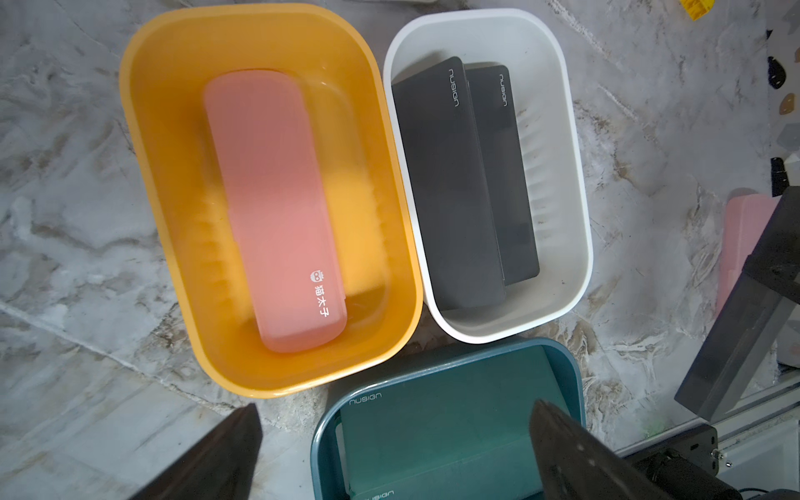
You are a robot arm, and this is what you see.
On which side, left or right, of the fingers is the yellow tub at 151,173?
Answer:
Left.
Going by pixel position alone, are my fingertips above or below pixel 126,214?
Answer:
Below.
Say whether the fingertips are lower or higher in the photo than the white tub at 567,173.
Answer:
Lower.
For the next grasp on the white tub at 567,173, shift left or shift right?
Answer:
Right.
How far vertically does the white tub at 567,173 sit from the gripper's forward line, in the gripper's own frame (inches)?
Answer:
Up by 1.5 inches.
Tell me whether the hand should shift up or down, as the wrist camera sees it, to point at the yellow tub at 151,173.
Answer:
Up.
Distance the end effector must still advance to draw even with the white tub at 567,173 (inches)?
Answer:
7.9 inches.
